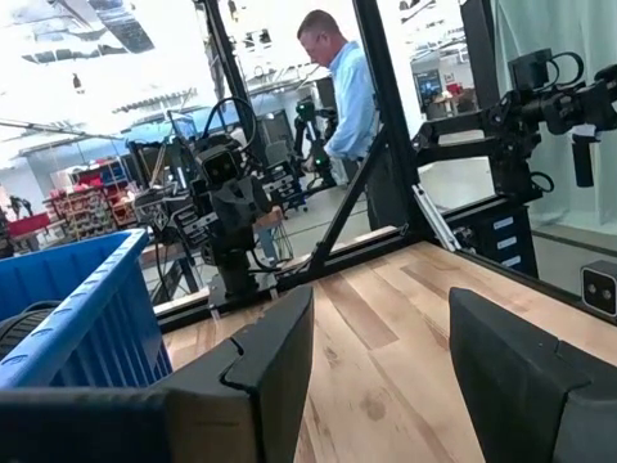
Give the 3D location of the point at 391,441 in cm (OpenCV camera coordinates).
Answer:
(7.1, 18.0, 34.7)

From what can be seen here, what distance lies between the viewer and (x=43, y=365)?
192mm

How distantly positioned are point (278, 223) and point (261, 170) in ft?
0.297

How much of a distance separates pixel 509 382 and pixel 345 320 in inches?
21.08

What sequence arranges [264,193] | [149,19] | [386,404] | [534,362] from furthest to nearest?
[149,19] > [264,193] > [386,404] > [534,362]

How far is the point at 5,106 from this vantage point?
16.562 ft

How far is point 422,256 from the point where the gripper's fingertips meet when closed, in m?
0.658

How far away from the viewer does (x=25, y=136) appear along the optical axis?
16.859ft

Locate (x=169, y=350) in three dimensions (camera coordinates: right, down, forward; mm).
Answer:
(-221, 190, 686)

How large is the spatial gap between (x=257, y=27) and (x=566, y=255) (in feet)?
13.169

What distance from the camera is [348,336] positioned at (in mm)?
546

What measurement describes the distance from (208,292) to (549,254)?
2.536 meters

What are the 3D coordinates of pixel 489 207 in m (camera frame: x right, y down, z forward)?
(0.374, -0.049, 0.827)

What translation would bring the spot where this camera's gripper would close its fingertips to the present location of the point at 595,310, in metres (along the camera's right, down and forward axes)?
(0.283, 0.064, 0.302)

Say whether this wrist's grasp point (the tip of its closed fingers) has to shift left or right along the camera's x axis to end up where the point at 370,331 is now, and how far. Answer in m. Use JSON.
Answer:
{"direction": "right", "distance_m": 0.062}

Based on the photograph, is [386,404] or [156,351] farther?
[156,351]

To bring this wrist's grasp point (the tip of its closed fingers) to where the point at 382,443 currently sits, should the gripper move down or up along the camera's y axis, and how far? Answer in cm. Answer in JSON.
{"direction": "down", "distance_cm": 16.1}

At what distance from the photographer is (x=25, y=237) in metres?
5.289

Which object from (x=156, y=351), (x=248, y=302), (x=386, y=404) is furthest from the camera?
(x=248, y=302)

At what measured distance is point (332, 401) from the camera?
16.81 inches

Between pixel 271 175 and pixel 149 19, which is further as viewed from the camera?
pixel 149 19

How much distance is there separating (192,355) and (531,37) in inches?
114.53

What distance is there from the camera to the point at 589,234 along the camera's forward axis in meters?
2.692

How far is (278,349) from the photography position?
7.0cm

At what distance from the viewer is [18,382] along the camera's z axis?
0.562 feet

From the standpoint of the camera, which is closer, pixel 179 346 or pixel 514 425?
pixel 514 425

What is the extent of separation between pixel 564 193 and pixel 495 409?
11.278 feet
